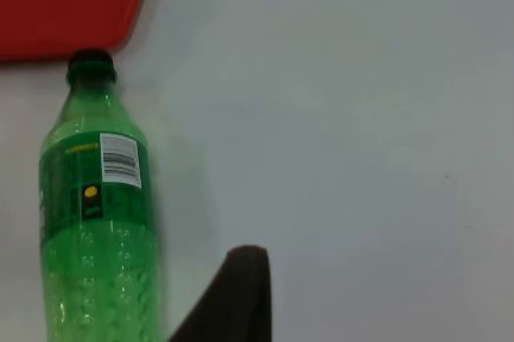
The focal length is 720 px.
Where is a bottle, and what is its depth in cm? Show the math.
Position in the image: (95, 195)
Edges: (40, 207), (152, 204)
Span in the image = sqrt((152 - 40)^2 + (207 - 204)^2) = 112 px
Physical span ≈ 5.8 cm
Depth = focal length * physical span / span in the image = 720 * 5.8 / 112 = 37.3 cm
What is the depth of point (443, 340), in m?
0.390
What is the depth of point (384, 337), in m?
0.391
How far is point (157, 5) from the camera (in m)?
0.555
